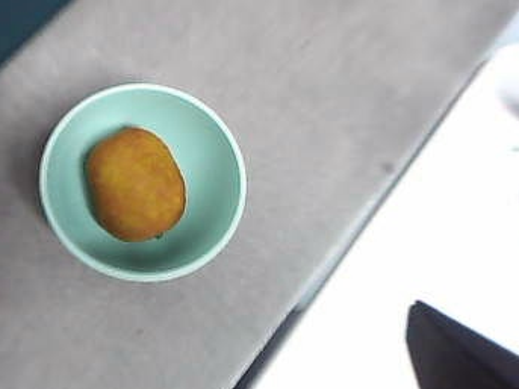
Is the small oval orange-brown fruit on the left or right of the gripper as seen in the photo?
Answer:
left
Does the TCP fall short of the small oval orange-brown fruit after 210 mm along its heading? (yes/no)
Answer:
Yes
